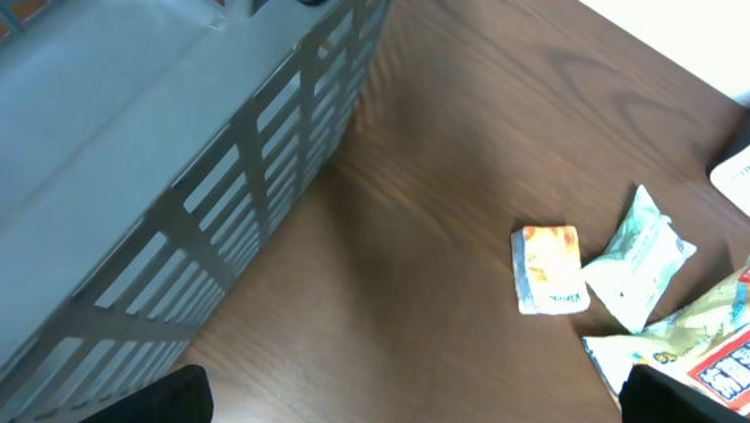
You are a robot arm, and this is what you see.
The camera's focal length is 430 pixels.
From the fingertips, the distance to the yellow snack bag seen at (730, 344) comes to 36 cm.
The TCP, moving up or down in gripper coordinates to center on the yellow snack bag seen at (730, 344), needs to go 15 cm down.
